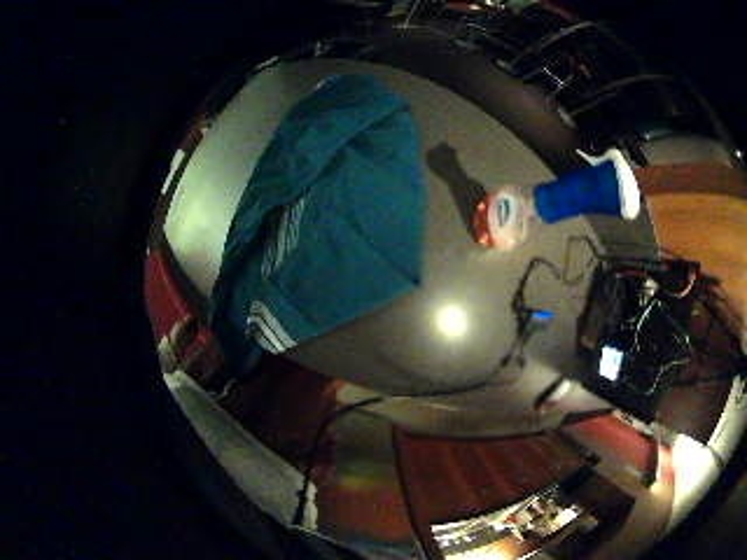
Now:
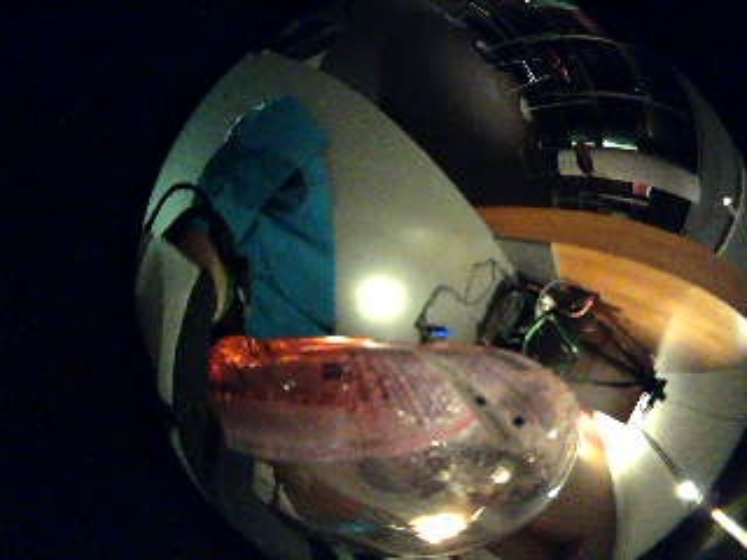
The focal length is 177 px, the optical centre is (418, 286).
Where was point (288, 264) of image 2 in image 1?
[366, 204]
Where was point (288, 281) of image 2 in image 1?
[364, 223]
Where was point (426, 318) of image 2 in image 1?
[523, 296]
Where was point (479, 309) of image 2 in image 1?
[579, 296]
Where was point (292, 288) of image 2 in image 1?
[369, 232]
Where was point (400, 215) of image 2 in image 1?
[486, 170]
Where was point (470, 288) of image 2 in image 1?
[568, 263]
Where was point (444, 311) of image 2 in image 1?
[543, 289]
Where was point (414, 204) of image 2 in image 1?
[497, 161]
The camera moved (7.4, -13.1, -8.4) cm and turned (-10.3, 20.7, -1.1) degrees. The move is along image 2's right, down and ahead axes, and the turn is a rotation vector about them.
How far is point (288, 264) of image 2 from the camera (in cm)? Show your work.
Same point in image 1: (366, 204)
Lens distortion: too large to triangulate
Depth ~ 26.7 cm
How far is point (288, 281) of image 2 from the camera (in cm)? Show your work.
Same point in image 1: (364, 223)
Lens distortion: too large to triangulate
Depth ~ 27.7 cm
